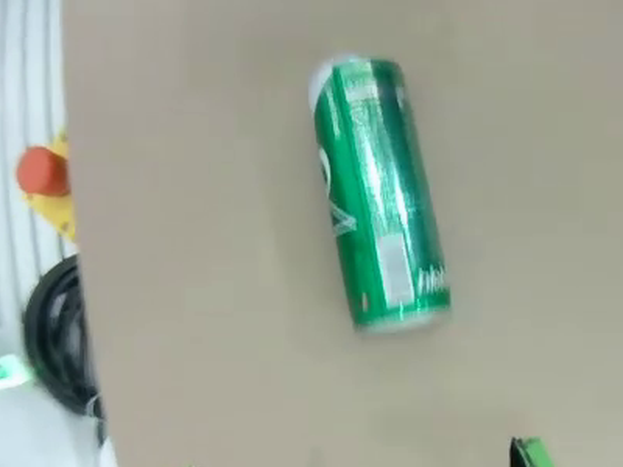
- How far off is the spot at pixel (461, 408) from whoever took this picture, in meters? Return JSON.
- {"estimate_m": 0.298}
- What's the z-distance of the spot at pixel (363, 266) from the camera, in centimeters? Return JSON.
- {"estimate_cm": 26.7}
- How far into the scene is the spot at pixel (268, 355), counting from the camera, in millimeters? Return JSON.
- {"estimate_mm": 318}
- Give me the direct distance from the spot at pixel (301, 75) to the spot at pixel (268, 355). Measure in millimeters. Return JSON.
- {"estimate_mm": 167}
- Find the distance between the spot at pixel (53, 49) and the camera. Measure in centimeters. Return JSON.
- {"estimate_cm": 51.8}
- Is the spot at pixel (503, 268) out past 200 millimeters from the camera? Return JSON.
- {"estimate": true}
